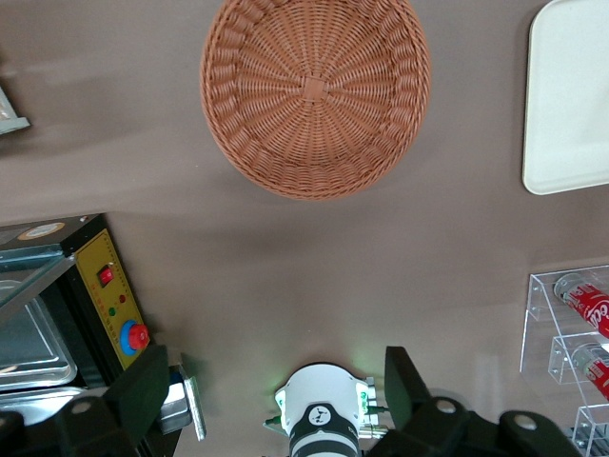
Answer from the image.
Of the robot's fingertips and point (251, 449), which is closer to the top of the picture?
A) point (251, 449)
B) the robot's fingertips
B) the robot's fingertips
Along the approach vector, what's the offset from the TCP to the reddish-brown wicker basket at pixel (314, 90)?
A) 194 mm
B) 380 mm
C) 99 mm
B) 380 mm
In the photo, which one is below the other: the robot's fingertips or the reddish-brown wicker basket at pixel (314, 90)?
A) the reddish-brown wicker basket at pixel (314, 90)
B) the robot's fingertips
B) the robot's fingertips
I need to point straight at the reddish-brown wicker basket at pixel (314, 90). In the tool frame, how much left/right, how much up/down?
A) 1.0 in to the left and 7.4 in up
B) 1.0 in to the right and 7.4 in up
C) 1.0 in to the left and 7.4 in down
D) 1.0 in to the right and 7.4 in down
B) 1.0 in to the right and 7.4 in up
